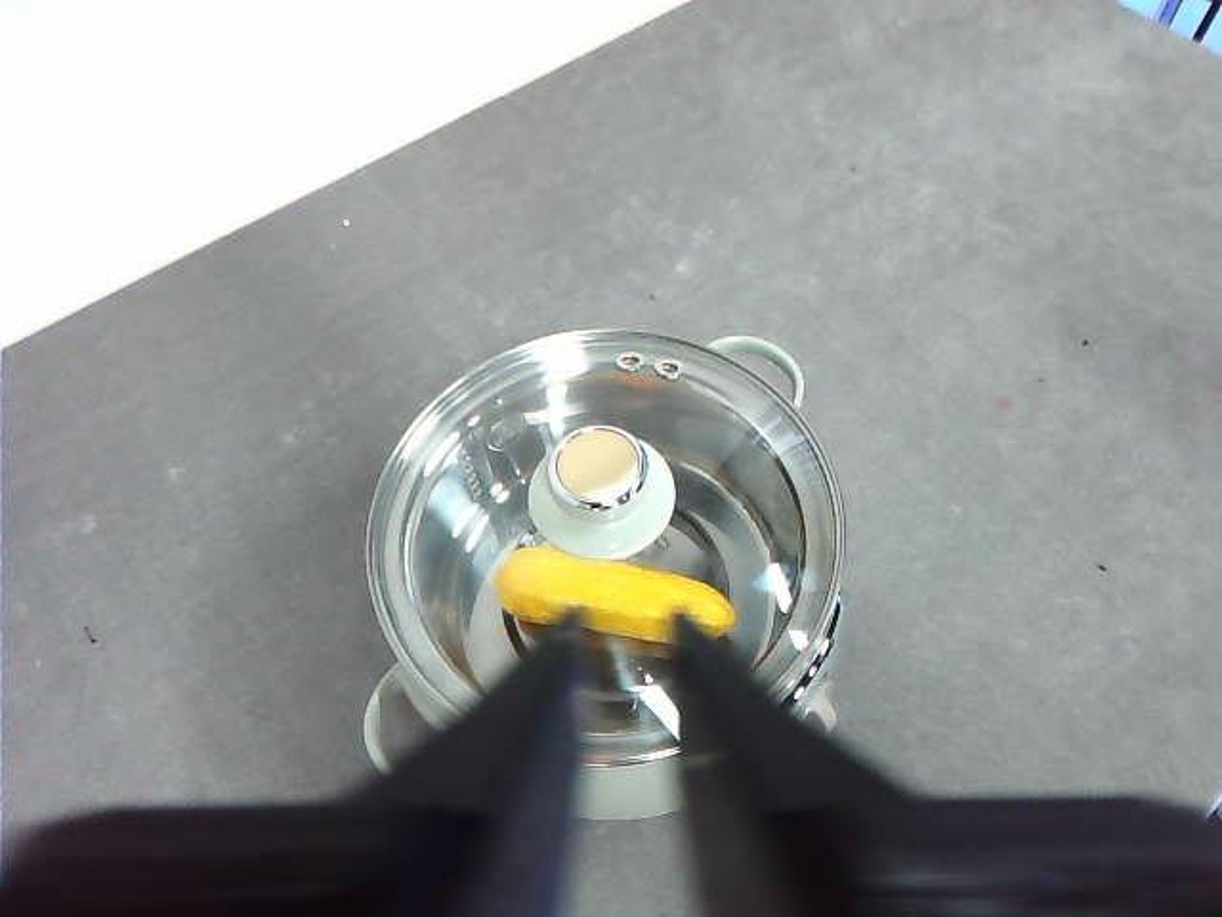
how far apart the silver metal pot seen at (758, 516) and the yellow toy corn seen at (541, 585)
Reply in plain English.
~167 mm
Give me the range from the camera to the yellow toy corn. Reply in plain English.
Roughly 398 mm from the viewpoint.
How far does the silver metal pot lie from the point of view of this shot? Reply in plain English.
514 mm.
